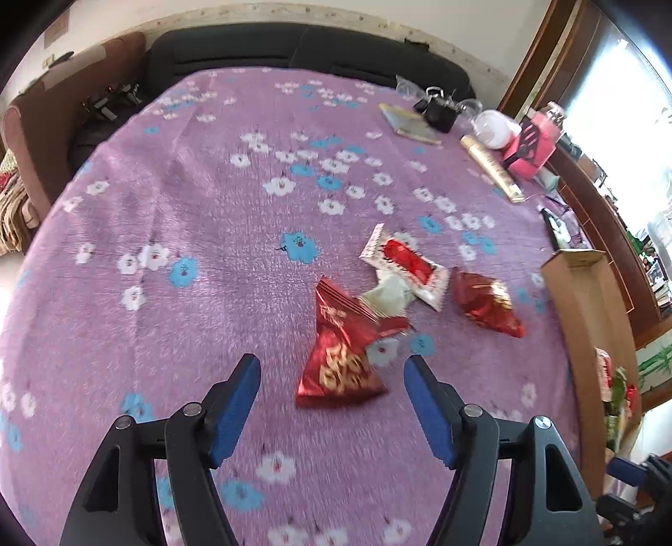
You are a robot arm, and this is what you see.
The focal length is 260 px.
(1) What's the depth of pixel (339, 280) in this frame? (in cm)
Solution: About 17.4 centimetres.
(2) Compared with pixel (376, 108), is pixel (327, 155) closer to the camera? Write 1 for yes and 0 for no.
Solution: 1
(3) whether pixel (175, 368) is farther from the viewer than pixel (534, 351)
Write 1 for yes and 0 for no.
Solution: 0
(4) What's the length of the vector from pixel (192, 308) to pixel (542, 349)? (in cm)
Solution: About 30.0 centimetres.
